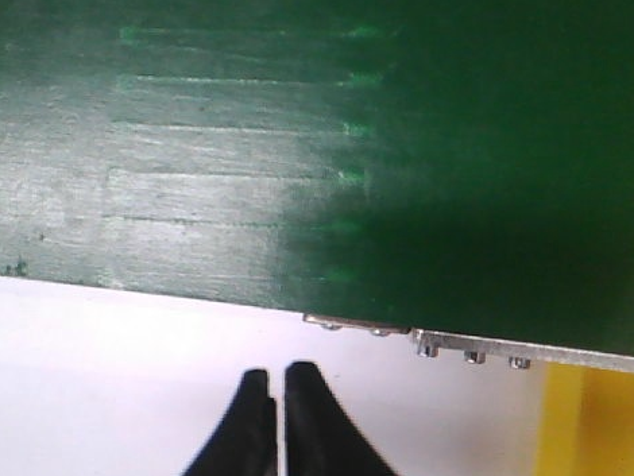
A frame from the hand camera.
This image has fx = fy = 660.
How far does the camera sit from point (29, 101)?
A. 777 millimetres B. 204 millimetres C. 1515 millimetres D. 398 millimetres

B.

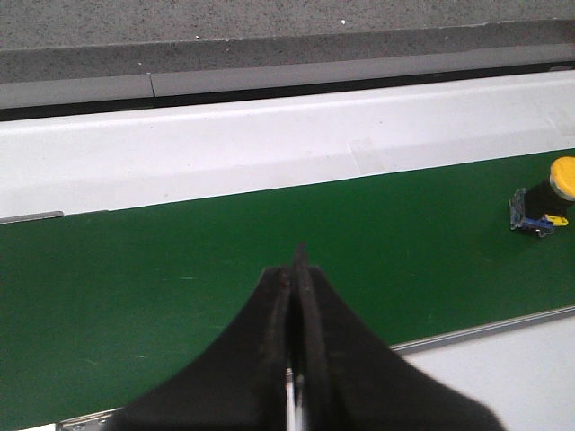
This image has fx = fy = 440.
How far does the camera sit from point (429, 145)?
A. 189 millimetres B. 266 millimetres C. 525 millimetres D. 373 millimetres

C.

